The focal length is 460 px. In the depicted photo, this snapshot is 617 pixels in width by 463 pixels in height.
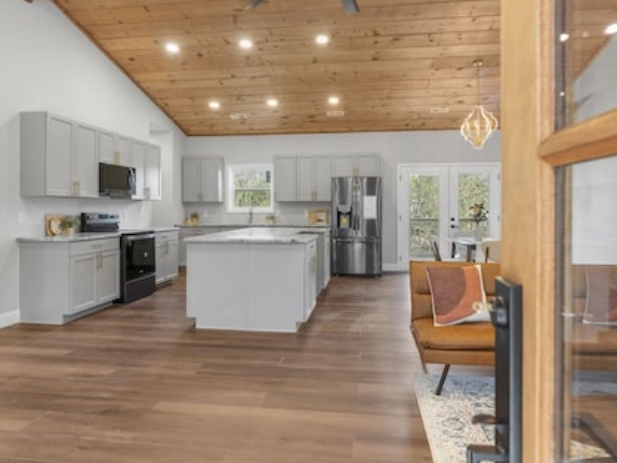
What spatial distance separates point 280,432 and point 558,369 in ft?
7.59

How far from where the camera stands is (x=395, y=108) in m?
7.68

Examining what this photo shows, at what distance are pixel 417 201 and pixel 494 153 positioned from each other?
1638 millimetres

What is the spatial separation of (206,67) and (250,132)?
2.38m

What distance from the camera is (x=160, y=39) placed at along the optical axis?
237 inches

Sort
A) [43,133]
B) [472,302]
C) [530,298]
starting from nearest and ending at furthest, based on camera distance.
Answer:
[530,298]
[472,302]
[43,133]

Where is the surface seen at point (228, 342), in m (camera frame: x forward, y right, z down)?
(4.20, -0.72, 1.01)

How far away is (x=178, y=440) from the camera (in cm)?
245

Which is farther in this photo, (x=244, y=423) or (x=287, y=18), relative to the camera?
(x=287, y=18)

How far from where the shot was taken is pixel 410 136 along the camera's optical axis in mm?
8601

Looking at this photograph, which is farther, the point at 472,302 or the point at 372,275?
the point at 372,275

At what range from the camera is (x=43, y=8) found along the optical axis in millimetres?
5210

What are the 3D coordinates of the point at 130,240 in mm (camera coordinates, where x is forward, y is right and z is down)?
(6036, -2326, 112)

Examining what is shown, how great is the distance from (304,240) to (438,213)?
4.72 meters

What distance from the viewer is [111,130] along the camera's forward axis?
21.1 ft

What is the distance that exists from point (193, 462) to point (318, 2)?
4.76m

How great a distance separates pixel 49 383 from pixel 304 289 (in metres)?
2.27

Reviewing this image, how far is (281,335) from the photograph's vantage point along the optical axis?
4437mm

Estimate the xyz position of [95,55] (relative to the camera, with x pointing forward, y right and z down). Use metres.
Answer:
(6.19, -2.89, -2.39)

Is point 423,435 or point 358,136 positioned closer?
point 423,435

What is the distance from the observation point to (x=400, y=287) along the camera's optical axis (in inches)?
279

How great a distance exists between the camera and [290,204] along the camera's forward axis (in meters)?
8.96

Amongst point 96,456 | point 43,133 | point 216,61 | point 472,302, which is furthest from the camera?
point 216,61
